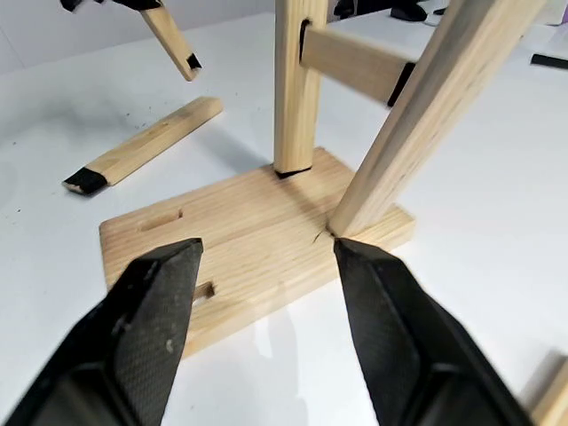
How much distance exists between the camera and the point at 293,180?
25.8 cm

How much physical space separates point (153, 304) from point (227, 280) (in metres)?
0.125

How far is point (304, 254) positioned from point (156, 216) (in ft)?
0.440

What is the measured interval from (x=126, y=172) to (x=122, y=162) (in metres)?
0.011

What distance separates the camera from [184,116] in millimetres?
362

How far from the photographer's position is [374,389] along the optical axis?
0.070 meters

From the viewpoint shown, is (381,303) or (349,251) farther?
(349,251)

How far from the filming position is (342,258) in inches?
3.85

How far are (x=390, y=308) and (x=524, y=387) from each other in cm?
17.2

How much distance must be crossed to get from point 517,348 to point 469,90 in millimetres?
161

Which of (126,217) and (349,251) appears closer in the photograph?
(349,251)

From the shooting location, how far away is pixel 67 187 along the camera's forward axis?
0.291 metres

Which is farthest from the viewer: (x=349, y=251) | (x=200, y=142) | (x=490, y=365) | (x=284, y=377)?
(x=200, y=142)

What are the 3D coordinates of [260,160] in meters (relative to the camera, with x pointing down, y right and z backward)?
(-0.082, -0.022, -0.323)

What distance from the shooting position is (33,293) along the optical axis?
0.217 metres

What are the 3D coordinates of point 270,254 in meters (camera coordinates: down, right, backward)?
(0.020, -0.006, -0.203)

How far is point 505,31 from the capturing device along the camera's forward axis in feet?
0.346

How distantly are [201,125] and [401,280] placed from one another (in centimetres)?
37.8

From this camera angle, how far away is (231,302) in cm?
17.9

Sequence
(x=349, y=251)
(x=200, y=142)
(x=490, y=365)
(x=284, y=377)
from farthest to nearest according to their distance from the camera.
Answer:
1. (x=200, y=142)
2. (x=284, y=377)
3. (x=349, y=251)
4. (x=490, y=365)

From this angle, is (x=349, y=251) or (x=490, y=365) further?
(x=349, y=251)

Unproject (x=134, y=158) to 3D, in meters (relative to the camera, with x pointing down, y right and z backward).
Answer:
(-0.080, -0.165, -0.310)

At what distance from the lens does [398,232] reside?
0.213 metres
